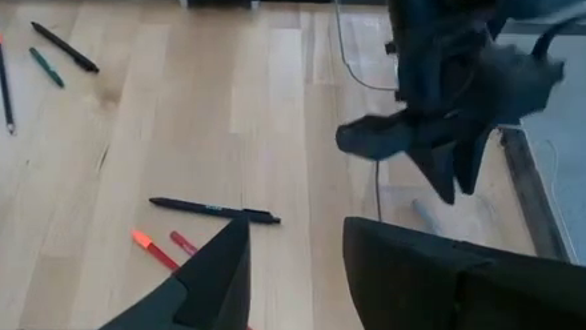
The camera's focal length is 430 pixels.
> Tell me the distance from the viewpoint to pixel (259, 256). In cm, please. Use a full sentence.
Along the camera's viewing axis, pixel (259, 256) is 45.0 centimetres out.
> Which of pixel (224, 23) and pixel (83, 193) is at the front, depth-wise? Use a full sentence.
The nearer to the camera, of pixel (224, 23) and pixel (83, 193), is pixel (83, 193).
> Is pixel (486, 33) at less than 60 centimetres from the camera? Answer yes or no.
Yes
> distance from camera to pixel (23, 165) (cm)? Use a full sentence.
In this image, the depth of pixel (23, 165) is roughly 47.7 centimetres.
